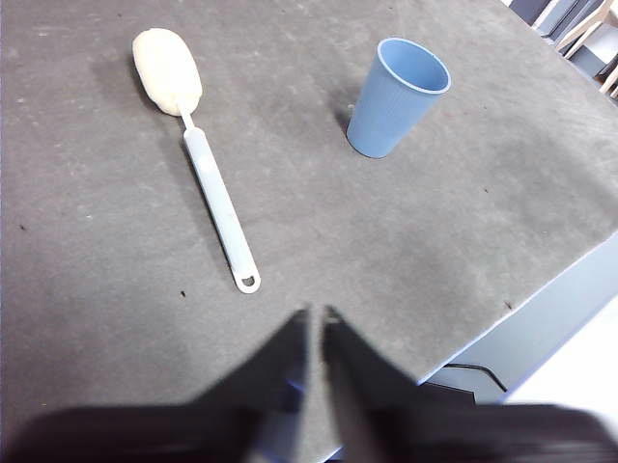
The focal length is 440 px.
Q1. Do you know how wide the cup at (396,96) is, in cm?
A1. 7

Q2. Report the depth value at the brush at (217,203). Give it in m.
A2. 0.38

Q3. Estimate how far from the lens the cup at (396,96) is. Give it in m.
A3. 0.43

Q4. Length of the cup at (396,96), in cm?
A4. 13

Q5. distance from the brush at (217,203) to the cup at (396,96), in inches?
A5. 8

